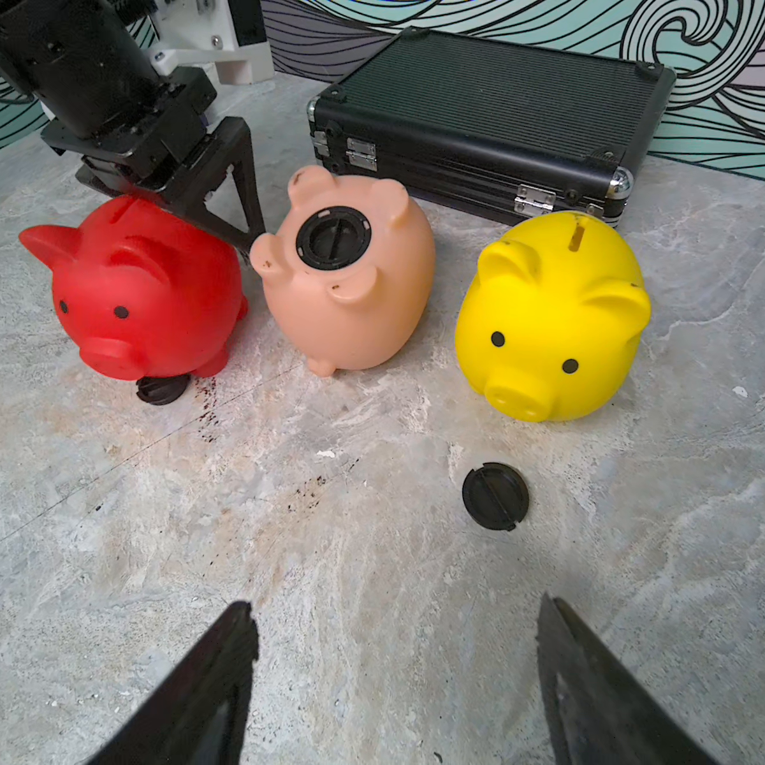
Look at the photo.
Suppose I flip the picture like a mirror. Where does the red pig land relative to the peach-pink piggy bank: left or right?
Right
If the peach-pink piggy bank were moved to the other side of the red pig, which way would it travel in the picture, right or left?
Left
